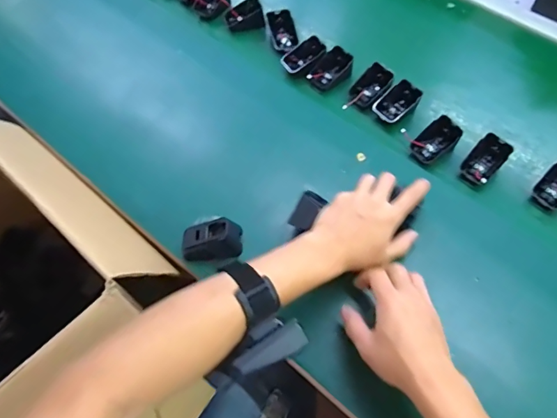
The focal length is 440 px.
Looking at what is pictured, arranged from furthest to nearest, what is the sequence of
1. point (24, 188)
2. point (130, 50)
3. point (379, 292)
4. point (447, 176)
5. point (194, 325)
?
point (130, 50) → point (447, 176) → point (24, 188) → point (379, 292) → point (194, 325)

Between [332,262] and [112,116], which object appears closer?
[332,262]

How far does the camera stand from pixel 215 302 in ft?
1.28

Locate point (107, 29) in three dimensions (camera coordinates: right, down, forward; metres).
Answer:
(-0.276, -0.298, 0.754)

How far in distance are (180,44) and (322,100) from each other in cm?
25.9

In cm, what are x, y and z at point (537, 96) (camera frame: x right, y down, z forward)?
(46.6, -20.1, 71.3)

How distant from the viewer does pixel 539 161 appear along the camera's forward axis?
22.46 inches

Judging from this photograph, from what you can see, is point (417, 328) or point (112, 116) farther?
point (112, 116)

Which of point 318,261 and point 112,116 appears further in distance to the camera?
point 112,116

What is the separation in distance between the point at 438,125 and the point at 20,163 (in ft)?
1.73

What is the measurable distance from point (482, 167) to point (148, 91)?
50.3 cm

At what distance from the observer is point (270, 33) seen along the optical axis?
748 millimetres

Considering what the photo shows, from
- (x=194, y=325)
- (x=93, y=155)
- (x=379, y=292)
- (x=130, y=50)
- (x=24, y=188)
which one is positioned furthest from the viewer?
(x=130, y=50)

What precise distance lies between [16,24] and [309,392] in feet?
2.53

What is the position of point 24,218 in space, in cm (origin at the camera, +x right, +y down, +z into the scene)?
(-40.0, 1.2, 77.3)

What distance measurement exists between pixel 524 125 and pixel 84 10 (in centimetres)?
77.1

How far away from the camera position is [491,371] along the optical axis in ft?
1.49

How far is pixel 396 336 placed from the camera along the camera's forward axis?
0.39 m

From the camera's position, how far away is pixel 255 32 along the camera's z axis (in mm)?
755

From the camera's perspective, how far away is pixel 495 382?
449mm

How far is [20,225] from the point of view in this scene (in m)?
0.77

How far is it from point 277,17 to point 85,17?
335 millimetres

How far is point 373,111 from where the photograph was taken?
620 millimetres
